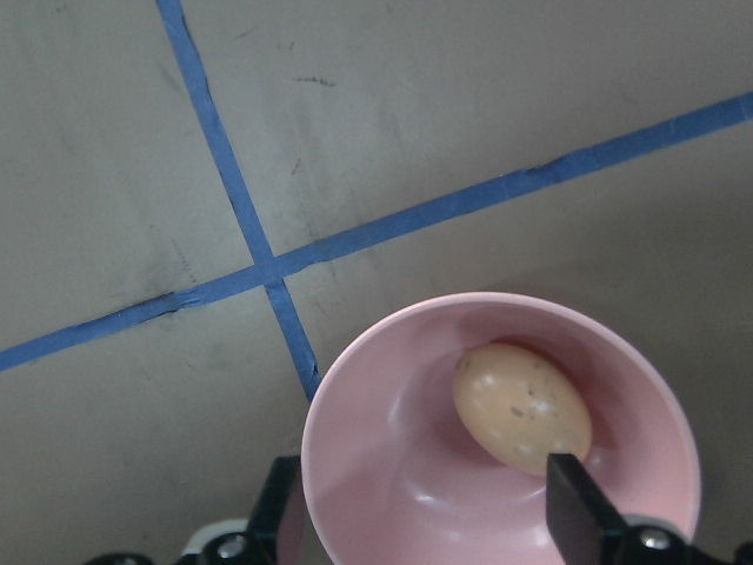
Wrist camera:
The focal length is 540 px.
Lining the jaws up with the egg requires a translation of 3.6 cm right and 1.2 cm up.
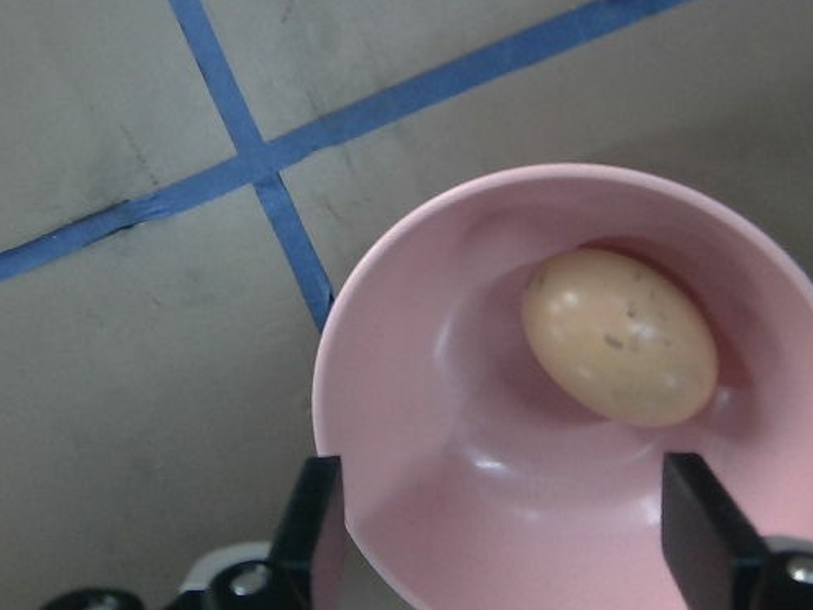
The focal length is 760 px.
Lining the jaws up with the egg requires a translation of 3.6 cm right and 2.1 cm up.
